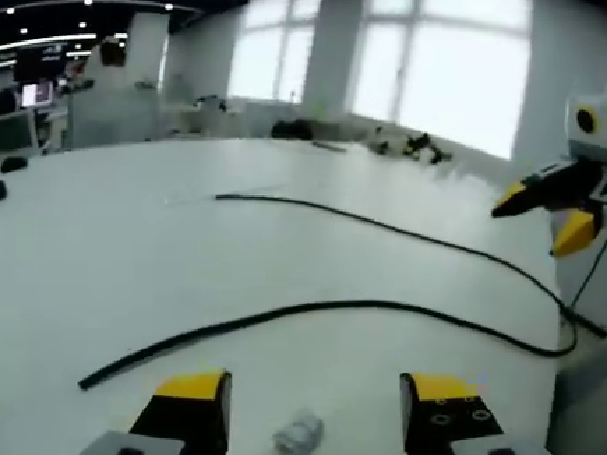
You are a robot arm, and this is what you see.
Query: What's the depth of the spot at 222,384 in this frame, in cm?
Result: ~9.1 cm
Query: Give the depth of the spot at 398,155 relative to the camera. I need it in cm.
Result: ~159.1 cm
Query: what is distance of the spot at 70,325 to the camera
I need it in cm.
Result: ~18.3 cm
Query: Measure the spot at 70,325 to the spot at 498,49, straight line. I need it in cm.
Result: ~271.2 cm
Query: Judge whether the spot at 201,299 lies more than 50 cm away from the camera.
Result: no
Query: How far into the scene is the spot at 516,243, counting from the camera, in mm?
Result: ~592 mm
